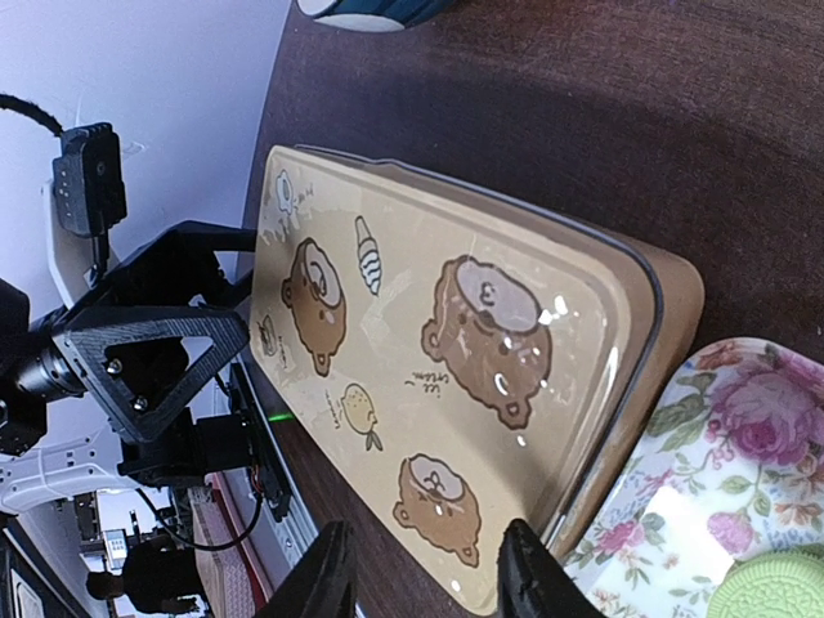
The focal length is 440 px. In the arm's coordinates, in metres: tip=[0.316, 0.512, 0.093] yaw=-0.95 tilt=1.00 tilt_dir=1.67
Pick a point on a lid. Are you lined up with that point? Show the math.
Lid: at (451, 334)
Spot straight below the gripper: (493, 513)
Error right in the picture ~ -0.011 m
Error up in the picture ~ 0.048 m
Picture right, in the arm's axes = (cos(yaw), sin(yaw)) = (cos(-0.95), sin(-0.95)) = (0.582, -0.813)
Picture up, in the arm's axes = (-sin(yaw), cos(yaw)) = (0.813, 0.582)
Move = error right * picture right + error up * picture up = -0.011 * (0.582, -0.813) + 0.048 * (0.813, 0.582) = (0.033, 0.037) m
Target = tip + move = (0.316, 0.512) + (0.033, 0.037) = (0.349, 0.549) m
Length of the move = sqrt(0.033**2 + 0.037**2) = 0.050 m
Lined up (within 0.02 m)? 0.050 >= 0.02, so no
